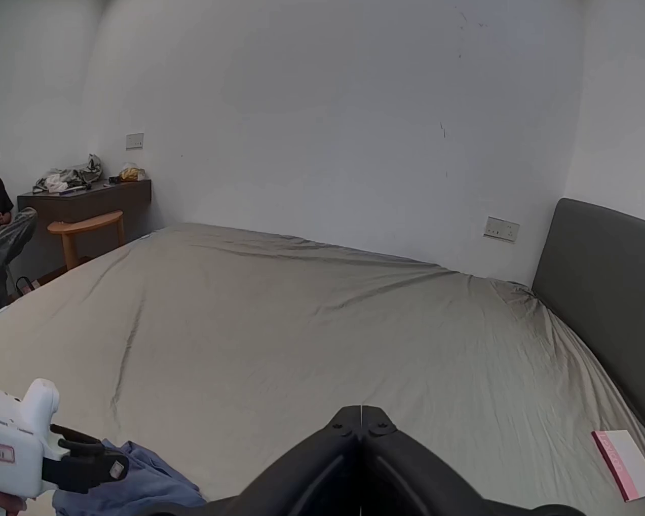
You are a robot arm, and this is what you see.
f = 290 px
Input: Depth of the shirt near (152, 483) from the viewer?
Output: 27.8 cm
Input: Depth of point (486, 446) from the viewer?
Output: 39.6 cm
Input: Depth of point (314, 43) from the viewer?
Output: 117.1 cm
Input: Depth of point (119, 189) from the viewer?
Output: 136.9 cm
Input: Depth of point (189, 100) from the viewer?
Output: 139.6 cm
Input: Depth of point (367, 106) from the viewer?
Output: 121.6 cm
